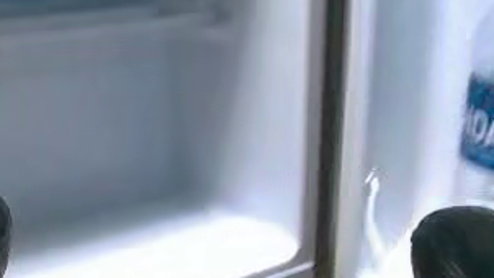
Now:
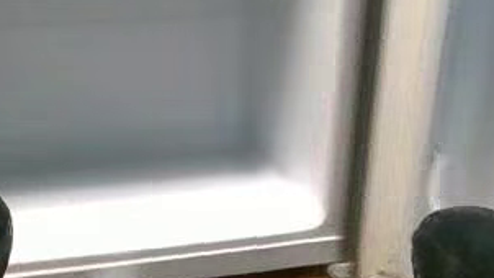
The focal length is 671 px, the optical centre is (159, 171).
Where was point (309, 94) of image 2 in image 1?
[269, 129]
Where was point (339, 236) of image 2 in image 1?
[312, 262]
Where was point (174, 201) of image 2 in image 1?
[140, 254]
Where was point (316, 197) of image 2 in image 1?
[287, 227]
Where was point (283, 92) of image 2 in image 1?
[230, 130]
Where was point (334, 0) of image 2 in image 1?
[297, 39]
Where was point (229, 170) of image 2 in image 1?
[175, 213]
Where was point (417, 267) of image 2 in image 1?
on the gripper
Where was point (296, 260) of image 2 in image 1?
out of view
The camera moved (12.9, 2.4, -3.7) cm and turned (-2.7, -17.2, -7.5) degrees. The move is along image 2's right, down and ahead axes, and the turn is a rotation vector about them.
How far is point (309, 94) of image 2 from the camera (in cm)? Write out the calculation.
In image 1: (269, 129)
Lens distortion: small
Corrected for the turn = (269, 129) rotated by (2.7, 17.2, 7.5) degrees = (502, 121)
Shift in x = 502 - 309 = 193 px
Pixels from centre = 502 - 159 = 343 px
Depth = (focal length × move right - pixels from centre × move ahead) / shift = (671 × 12.9 - 343 × (-3.7)) / 193 = (8655.9 - (-1269.1)) / 193 = 9925 / 193 = 51.4 cm
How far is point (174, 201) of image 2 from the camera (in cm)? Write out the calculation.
In image 1: (140, 254)
Lens distortion: small
Corrected for the turn = (140, 254) rotated by (2.7, 17.2, 7.5) degrees = (336, 235)
Shift in x = 336 - 174 = 162 px
Pixels from centre = 336 - 159 = 177 px
Depth = (focal length × move right - pixels from centre × move ahead) / shift = (671 × 12.9 - 177 × (-3.7)) / 162 = (8655.9 - (-654.9)) / 162 = 9310.8 / 162 = 57.5 cm
